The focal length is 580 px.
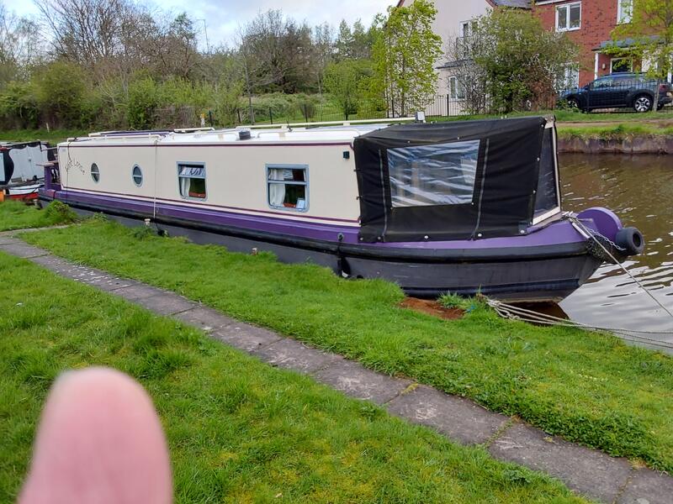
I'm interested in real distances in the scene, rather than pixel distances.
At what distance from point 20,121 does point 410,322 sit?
38205 millimetres

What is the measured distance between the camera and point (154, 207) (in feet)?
36.4

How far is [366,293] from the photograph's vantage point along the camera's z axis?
6.87m

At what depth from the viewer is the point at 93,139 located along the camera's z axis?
1298cm

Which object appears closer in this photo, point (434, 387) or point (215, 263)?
point (434, 387)

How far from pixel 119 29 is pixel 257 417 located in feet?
124

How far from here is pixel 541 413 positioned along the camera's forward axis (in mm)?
3818

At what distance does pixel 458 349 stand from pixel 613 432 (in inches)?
59.7

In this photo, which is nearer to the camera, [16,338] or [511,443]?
[511,443]

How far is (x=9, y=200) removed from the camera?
15.6m

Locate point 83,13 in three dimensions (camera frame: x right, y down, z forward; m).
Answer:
(-15.66, -14.82, 35.69)

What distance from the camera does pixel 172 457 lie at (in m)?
3.39

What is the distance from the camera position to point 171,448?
345 cm

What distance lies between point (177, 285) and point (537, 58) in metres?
22.0

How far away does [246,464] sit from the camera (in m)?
3.27

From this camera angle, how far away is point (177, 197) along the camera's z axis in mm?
10586

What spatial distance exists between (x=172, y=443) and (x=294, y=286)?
3.80 metres

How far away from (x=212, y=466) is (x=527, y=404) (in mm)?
2108

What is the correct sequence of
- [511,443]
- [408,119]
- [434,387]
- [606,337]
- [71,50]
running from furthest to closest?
[71,50] → [408,119] → [606,337] → [434,387] → [511,443]

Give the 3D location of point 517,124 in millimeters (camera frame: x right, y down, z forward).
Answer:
(2118, -1489, 6730)

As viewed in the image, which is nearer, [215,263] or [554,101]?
[215,263]

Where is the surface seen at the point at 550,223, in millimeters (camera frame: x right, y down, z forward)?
(2697, -366, 7258)

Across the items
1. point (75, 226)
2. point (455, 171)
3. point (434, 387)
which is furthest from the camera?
point (75, 226)
